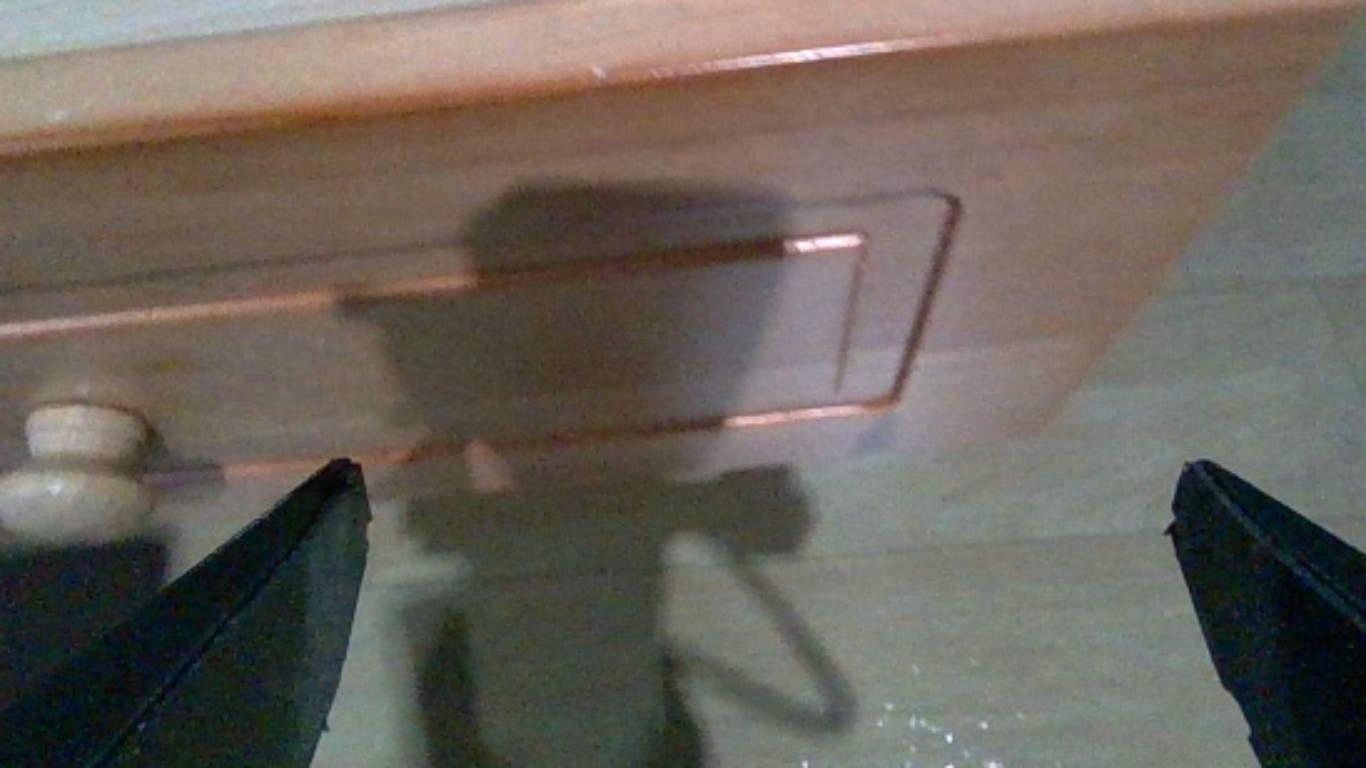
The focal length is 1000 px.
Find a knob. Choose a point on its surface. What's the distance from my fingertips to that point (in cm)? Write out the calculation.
Where the fingertips would meet: pixel (761, 499), depth: about 10.0 cm
Knob: pixel (73, 465), depth: about 16.3 cm
Ahead = object depth - fingertip depth = 16.3 - 10.0 = 6.3 cm
Right of the fingertips: about -10.9 cm
Down from the fingertips: about 0.9 cm
Distance = sqrt(ahead^2 + right^2 + down^2) = sqrt(6.3^2 + (-10.9)^2 + 0.9^2) = 12.6 cm
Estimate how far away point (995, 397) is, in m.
0.208
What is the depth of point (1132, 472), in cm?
52.1
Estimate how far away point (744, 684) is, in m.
0.484
